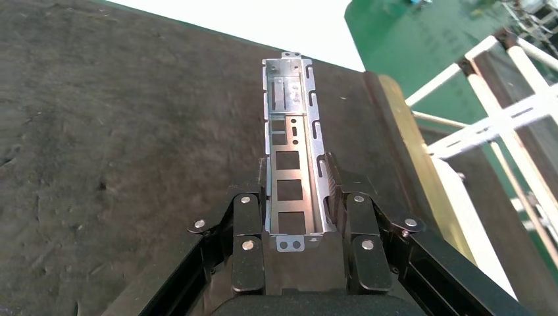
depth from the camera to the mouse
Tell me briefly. I don't see the mouse anywhere in the frame.
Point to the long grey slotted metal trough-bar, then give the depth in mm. (291, 141), 179 millimetres
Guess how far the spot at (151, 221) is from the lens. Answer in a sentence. The distance from the camera to the spot at (151, 221) is 185 millimetres.
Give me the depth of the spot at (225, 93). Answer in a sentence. In camera coordinates, the spot at (225, 93) has a depth of 265 millimetres.
